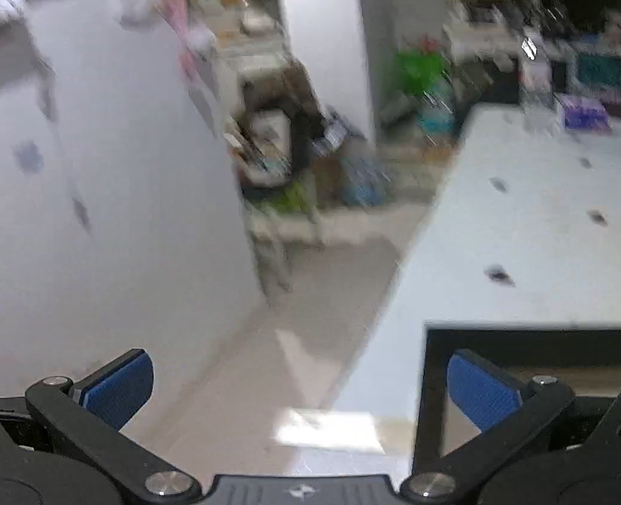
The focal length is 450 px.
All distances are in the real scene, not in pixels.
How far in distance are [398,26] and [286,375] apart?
197.5 cm

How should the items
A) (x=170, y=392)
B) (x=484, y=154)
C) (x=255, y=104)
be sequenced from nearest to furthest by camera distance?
(x=484, y=154) → (x=170, y=392) → (x=255, y=104)

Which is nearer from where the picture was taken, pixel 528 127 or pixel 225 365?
pixel 528 127

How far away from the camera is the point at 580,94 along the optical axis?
1633 mm

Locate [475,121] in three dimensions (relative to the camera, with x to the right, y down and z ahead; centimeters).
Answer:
(39.0, -30.7, 96.8)

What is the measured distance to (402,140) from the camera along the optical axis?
2.317 metres

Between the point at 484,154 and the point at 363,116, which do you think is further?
the point at 363,116

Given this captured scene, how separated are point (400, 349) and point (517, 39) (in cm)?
192.0

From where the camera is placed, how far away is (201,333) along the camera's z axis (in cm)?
133.1

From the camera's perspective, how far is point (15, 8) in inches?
23.72

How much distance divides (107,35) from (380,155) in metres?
1.637

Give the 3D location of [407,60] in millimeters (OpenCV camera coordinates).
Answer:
(536, -1047, 2247)

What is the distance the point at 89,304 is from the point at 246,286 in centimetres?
64.7

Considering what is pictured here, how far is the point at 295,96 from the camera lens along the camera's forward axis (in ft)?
5.080

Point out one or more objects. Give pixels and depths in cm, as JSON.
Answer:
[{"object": "purple box", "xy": [583, 112], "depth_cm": 81.9}, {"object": "white table", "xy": [601, 244], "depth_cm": 47.6}, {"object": "white wall", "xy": [3, 202], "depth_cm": 72.1}, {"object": "black open box", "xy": [547, 352], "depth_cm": 28.9}]

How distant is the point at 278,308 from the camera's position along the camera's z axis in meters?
1.667

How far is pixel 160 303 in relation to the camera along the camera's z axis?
3.814ft

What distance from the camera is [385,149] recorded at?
2288 millimetres
